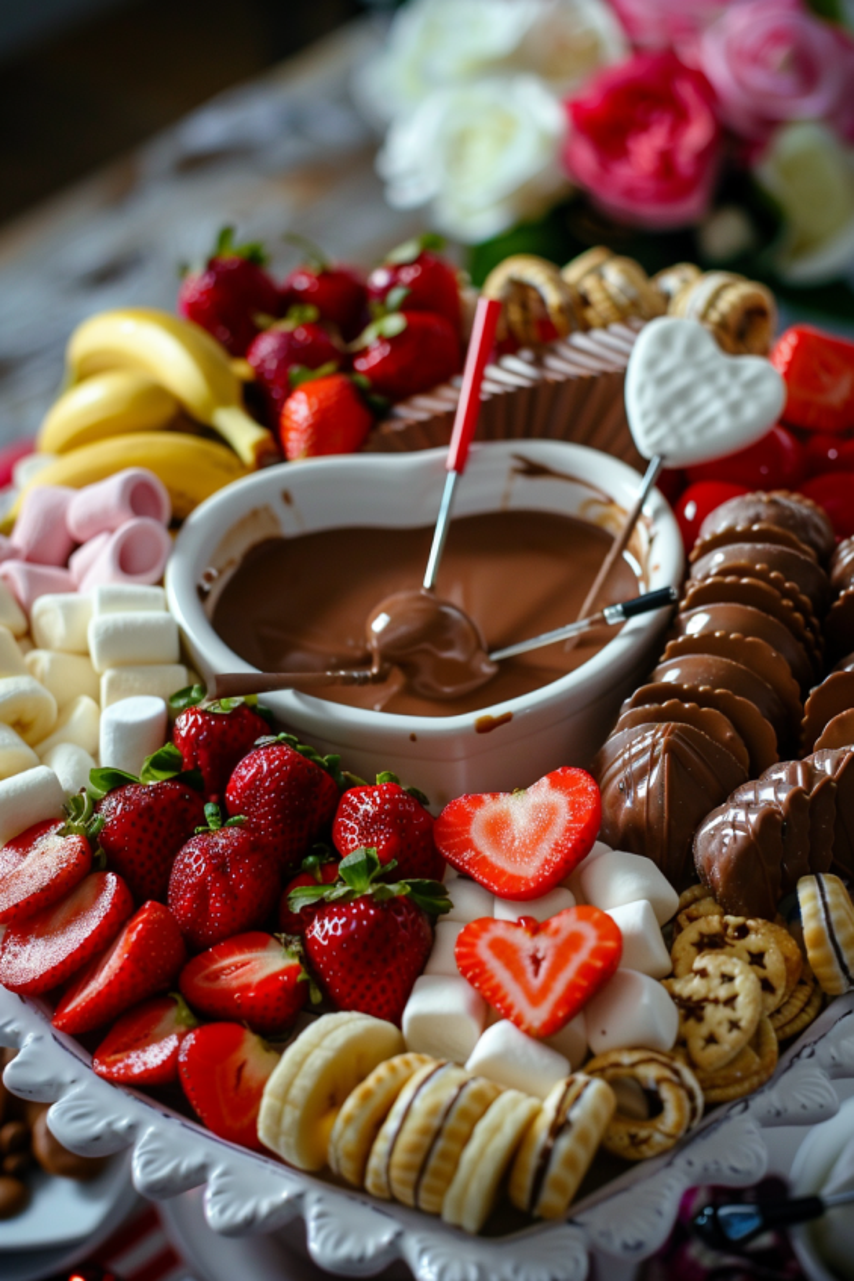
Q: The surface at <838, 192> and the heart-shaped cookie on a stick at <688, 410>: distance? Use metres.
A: approx. 0.237 metres
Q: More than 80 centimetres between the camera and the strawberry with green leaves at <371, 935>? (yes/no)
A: no
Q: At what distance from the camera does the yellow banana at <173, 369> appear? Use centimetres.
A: approx. 63.7 centimetres
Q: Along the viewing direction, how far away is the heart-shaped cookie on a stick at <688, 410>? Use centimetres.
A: approx. 56.6 centimetres
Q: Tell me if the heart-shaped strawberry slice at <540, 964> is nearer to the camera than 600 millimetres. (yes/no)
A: yes
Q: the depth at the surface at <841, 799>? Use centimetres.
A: approx. 45.5 centimetres
